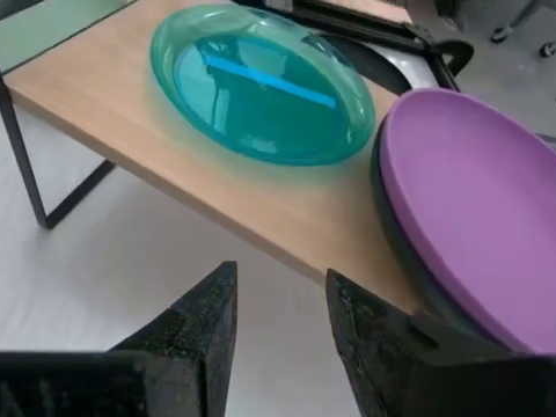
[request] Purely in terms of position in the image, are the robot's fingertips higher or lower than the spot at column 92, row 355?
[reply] higher
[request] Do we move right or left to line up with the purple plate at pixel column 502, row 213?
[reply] right
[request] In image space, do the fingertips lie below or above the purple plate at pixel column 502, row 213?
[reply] below
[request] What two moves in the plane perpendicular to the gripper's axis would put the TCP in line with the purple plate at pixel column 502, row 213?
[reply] 153 millimetres right; 29 millimetres down
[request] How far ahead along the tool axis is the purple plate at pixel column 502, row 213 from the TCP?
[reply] 123 millimetres
